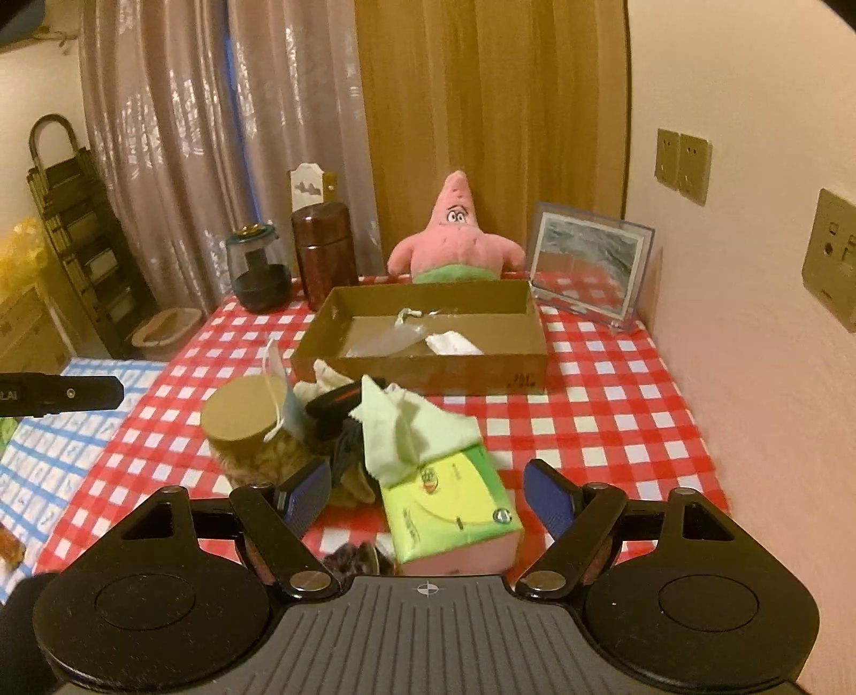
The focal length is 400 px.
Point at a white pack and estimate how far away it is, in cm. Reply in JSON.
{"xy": [455, 342], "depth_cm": 57.3}
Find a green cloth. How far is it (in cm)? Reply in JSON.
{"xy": [407, 428], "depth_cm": 32.5}
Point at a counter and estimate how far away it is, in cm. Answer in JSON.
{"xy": [616, 428], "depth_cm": 44.9}
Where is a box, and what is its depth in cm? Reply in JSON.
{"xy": [428, 368], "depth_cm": 50.1}
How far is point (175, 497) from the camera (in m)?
0.081
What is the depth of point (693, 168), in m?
0.398
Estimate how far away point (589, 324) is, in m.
0.634
